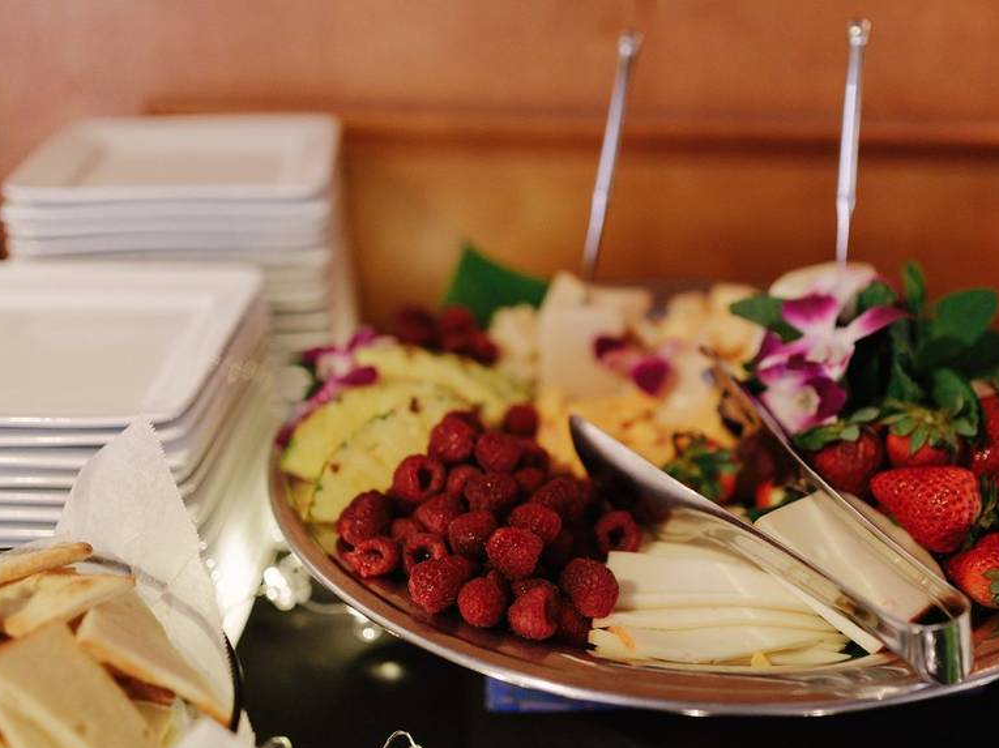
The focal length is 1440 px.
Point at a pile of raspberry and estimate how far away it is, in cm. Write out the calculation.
Location: (491, 531)
Opposite edges: (358, 495), (614, 576)
Size in the image = √((614 - 358)² + (576 - 495)²) = 269 px
True size ≈ 11.8 cm
Distance from the camera = focal length · true size / size in the image = 1440 · 11.8 / 269 = 63.2 cm
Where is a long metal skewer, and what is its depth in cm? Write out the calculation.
Location: (610, 152)
Opposite edges: (586, 282), (631, 31)
Size in the image = √((631 - 586)² + (282 - 31)²) = 255 px
True size ≈ 14.3 cm
Distance from the camera = focal length · true size / size in the image = 1440 · 14.3 / 255 = 80.8 cm
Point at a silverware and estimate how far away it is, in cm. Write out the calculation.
Location: (781, 560)
Opposite edges: (573, 443), (969, 666)
Size in the image = √((969 - 573)² + (666 - 443)²) = 454 px
True size ≈ 19.5 cm
Distance from the camera = focal length · true size / size in the image = 1440 · 19.5 / 454 = 61.9 cm
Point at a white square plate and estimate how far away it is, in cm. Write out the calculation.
Location: (180, 159)
Opposite edges: (5, 180), (334, 152)
Size in the image = √((334 - 5)² + (180 - 152)²) = 330 px
True size ≈ 18.8 cm
Distance from the camera = focal length · true size / size in the image = 1440 · 18.8 / 330 = 82.0 cm
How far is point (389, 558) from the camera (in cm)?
62.3
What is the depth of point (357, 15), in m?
0.867
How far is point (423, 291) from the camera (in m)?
0.977
